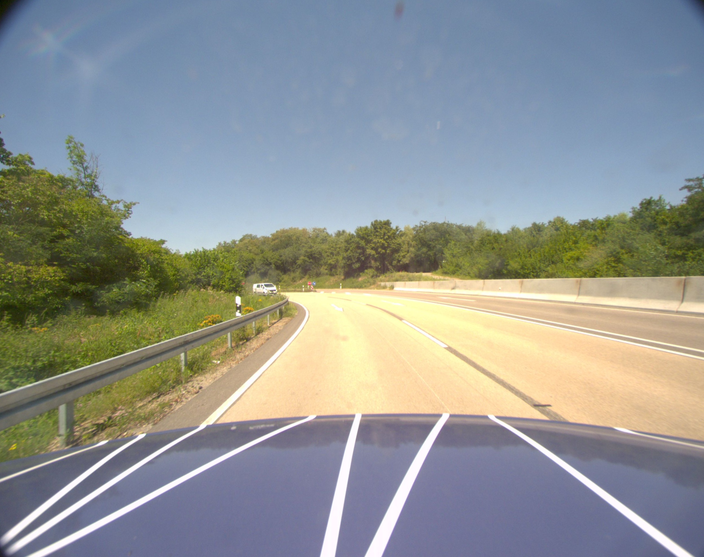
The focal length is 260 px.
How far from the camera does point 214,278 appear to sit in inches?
986

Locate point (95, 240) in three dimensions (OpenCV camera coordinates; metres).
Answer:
(-10.99, -1.61, 11.50)

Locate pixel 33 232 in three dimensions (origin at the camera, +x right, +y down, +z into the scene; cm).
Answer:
(-1199, -172, 1017)

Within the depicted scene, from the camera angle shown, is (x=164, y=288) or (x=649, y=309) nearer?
(x=649, y=309)

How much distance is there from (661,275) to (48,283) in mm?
26017

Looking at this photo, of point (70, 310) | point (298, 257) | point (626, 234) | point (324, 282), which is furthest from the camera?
point (298, 257)

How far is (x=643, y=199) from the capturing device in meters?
28.8

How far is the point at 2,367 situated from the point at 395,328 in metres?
8.06

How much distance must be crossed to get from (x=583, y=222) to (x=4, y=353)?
107 meters

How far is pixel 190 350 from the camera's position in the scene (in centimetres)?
498

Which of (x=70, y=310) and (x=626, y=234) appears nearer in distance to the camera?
(x=70, y=310)

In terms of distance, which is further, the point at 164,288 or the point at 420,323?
the point at 164,288

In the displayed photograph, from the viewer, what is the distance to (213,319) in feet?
31.2

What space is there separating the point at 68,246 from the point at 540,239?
48.8 m

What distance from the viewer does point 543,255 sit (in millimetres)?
31512

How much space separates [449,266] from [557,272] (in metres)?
20.6

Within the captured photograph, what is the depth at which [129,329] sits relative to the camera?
884cm

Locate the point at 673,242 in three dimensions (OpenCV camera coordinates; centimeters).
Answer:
(2280, -255, 1775)

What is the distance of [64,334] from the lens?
25.4 feet

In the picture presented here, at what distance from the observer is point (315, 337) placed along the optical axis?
8099mm

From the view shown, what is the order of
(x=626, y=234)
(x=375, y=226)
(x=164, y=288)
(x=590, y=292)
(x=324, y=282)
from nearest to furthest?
1. (x=590, y=292)
2. (x=164, y=288)
3. (x=626, y=234)
4. (x=375, y=226)
5. (x=324, y=282)

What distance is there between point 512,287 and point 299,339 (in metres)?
13.9

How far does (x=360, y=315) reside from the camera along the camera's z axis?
40.5 ft
